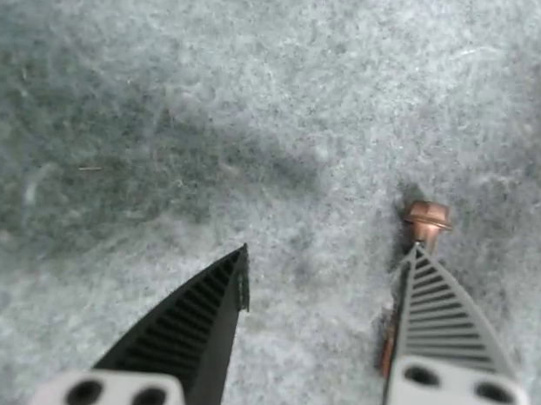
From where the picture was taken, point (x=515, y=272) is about 0.189 metres away.
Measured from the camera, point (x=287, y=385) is 0.146 metres away.
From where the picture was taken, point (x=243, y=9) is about 0.150 metres away.
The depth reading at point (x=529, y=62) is 0.203 metres.
